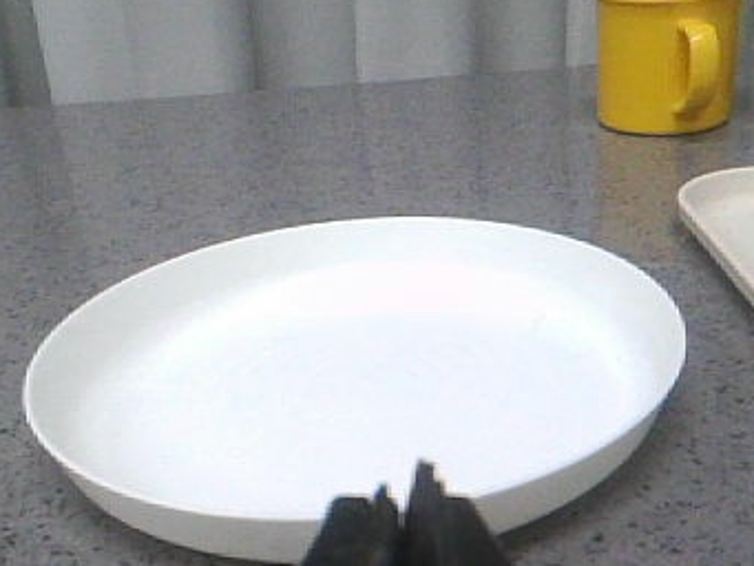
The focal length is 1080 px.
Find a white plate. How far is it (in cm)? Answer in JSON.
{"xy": [275, 374], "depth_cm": 33.4}
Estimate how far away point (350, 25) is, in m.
0.695
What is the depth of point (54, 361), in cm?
31.4
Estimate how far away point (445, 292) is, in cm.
37.9
